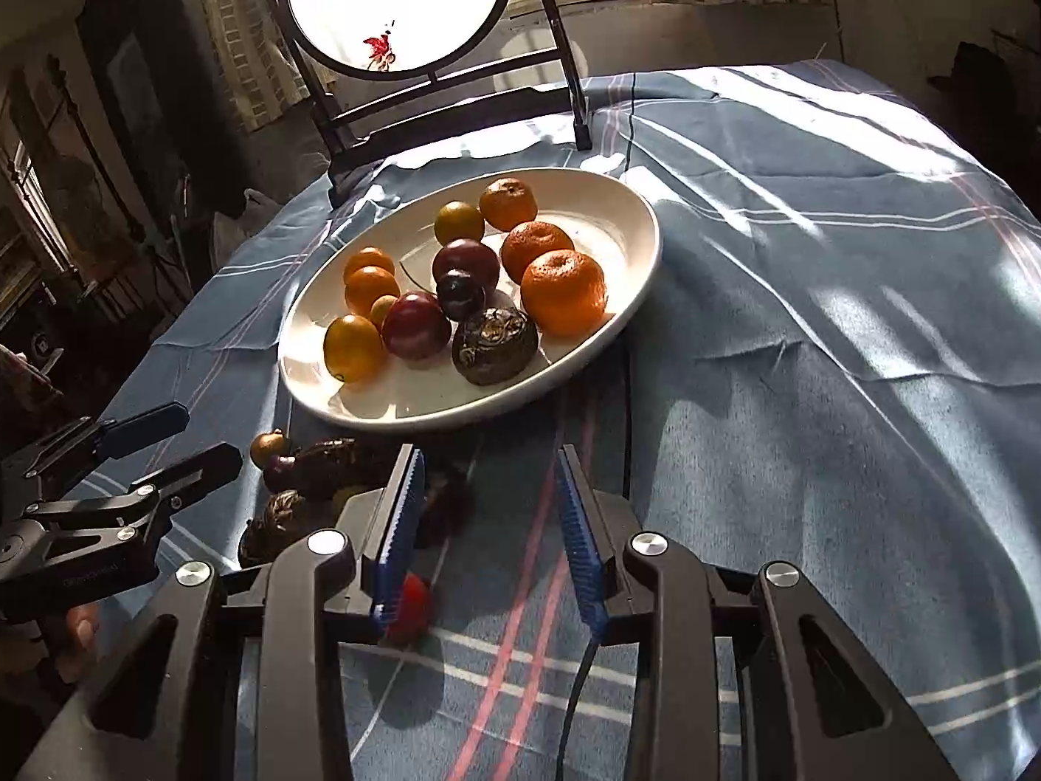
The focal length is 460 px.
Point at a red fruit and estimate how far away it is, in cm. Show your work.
Pixel: (476, 258)
Endpoints: (436, 256), (499, 271)
Size in the image = √((499 - 436)² + (271 - 256)²) = 65 px
Actual size ≈ 4.0 cm
Depth = focal length · actual size / size in the image = 460 · 4.0 / 65 = 28.3 cm
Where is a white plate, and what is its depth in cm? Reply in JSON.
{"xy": [603, 215], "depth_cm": 29.7}
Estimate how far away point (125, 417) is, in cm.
35.6
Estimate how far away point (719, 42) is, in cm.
82.2
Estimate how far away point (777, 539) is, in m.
0.13
